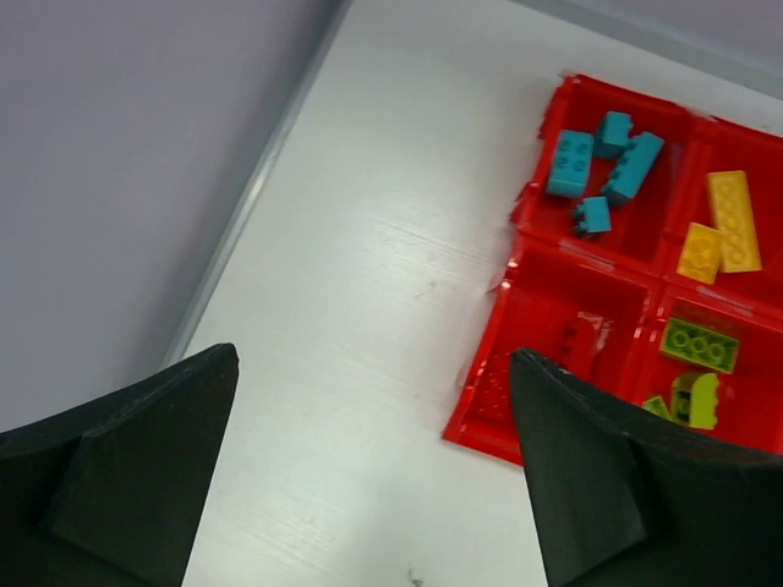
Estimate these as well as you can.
- the green brick at 697,345 side-to-side offset from the gripper axis: right by 28.1cm
- forward reach from the gripper tips to the tray at 471,422: 9.9cm
- sideways offset of the tray at 471,422 from fingertips: right by 7.8cm
- lens-to-green brick at 697,345 distance: 42.0cm
